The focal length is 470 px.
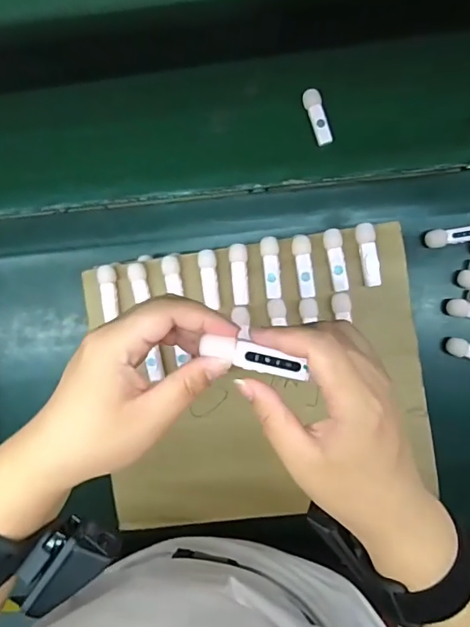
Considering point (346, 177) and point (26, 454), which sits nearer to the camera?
point (26, 454)

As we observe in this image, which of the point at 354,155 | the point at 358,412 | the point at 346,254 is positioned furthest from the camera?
the point at 354,155

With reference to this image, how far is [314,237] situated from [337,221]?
70 millimetres

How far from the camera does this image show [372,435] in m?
0.245

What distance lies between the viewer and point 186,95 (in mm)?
565

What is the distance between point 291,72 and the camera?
1.770 feet

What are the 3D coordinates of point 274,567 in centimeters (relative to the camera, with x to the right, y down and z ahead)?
(3.7, 24.0, 45.6)

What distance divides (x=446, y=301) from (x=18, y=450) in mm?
461

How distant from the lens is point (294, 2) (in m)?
0.568

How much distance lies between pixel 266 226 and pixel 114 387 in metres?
0.367

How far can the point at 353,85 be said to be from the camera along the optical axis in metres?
0.542

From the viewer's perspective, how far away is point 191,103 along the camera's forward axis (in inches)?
22.40

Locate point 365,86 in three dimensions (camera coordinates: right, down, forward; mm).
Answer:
(150, -261, 542)

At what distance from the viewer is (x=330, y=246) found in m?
0.490

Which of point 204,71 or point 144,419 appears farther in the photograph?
point 204,71

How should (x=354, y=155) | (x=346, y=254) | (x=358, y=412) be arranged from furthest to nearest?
(x=354, y=155)
(x=346, y=254)
(x=358, y=412)

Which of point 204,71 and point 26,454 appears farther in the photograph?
point 204,71

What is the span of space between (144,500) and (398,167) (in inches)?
18.80

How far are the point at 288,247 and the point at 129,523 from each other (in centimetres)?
35.8

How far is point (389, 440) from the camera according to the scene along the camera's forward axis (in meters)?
0.250

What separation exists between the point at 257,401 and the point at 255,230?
33.6cm

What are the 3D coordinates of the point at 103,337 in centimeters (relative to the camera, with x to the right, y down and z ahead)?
(-6.9, 1.2, 24.7)

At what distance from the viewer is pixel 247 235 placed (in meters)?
0.572
